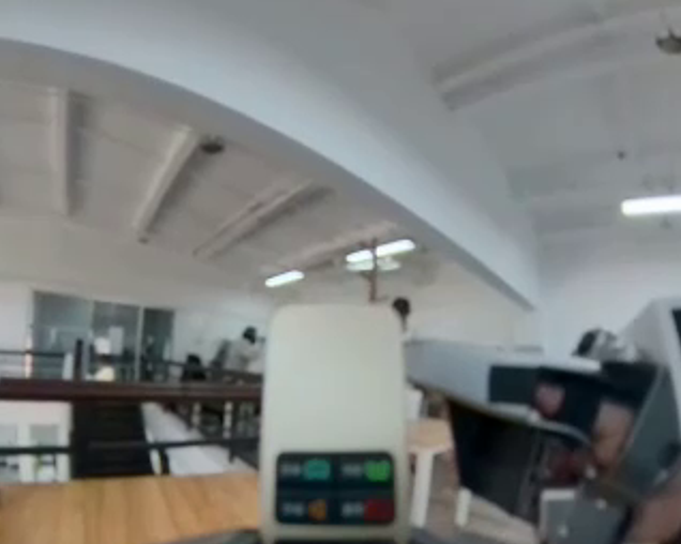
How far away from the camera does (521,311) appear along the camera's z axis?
438.8cm

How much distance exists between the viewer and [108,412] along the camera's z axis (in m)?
4.227

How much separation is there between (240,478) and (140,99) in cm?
150.3

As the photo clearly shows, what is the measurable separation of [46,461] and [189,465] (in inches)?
82.65

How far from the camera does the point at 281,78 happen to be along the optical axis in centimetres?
158.3

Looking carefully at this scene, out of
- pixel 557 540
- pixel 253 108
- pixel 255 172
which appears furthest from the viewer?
pixel 255 172

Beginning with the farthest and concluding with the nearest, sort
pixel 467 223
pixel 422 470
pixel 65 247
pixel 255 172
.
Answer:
pixel 65 247 > pixel 255 172 > pixel 467 223 > pixel 422 470

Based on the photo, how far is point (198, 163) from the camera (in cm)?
392.9

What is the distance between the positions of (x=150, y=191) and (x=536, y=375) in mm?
5355

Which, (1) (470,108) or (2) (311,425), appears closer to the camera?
(2) (311,425)

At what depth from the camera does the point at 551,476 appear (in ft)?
0.442

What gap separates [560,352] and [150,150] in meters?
5.898

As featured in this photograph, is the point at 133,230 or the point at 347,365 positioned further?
the point at 133,230

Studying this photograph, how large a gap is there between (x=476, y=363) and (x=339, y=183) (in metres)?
1.820

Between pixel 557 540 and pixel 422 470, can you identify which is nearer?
pixel 557 540

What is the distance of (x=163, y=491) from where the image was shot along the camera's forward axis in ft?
1.945

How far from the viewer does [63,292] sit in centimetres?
466.7

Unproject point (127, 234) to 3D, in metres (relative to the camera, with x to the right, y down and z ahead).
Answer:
(-3.978, -0.908, 5.608)

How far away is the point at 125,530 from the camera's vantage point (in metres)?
0.398

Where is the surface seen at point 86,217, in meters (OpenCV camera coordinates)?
(-4.487, -1.254, 5.077)

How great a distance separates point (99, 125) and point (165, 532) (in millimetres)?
4349

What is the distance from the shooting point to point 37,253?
4.410 m

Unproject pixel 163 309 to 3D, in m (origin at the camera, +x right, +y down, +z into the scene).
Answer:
(-3.565, 0.610, 6.033)
